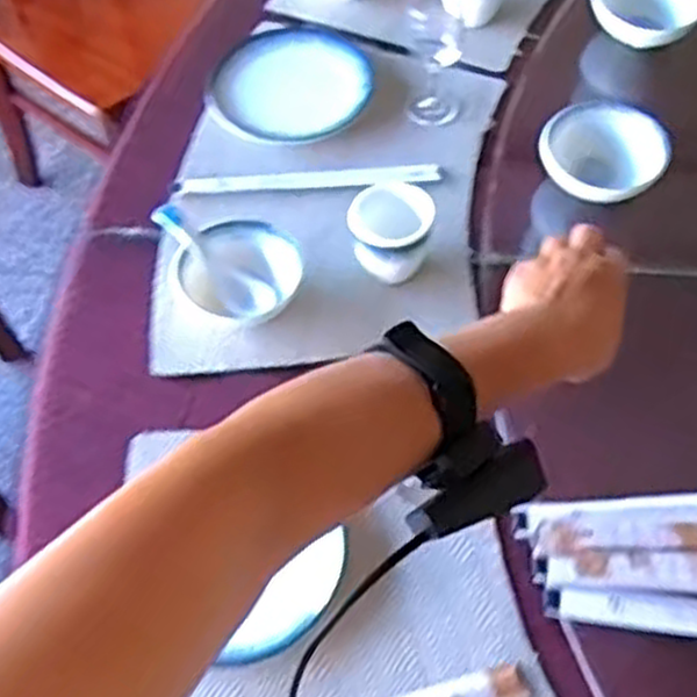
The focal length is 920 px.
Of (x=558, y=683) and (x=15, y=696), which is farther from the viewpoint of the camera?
(x=558, y=683)

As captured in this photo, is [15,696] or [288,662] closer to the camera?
[15,696]

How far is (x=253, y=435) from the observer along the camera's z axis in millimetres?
368

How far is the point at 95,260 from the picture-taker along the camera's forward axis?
898mm

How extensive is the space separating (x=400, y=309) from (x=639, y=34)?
420 mm

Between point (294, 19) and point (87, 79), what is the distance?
0.862 metres

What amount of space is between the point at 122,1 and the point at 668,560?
1.666 m

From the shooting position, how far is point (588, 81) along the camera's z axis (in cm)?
103.2

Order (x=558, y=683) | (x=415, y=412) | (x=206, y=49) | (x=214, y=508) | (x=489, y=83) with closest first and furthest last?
(x=214, y=508), (x=415, y=412), (x=558, y=683), (x=489, y=83), (x=206, y=49)

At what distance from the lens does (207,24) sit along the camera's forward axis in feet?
3.768

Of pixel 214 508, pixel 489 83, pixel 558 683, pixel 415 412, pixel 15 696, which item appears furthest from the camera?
pixel 489 83

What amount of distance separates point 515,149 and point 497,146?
2.0 cm

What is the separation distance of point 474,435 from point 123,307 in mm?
515

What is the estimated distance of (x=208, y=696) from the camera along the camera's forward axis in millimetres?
664

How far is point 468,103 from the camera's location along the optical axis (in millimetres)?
1003

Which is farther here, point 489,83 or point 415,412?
point 489,83

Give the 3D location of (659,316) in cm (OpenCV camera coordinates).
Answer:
(29.7, -3.0, 86.2)

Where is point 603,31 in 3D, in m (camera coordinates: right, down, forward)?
(0.281, -0.348, 0.999)

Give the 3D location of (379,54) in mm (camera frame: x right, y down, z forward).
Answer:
(35, -326, 1019)

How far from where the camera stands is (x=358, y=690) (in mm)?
668

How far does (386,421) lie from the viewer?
1.337ft

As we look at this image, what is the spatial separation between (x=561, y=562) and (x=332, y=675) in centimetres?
18.8

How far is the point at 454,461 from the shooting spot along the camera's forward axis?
0.444 metres
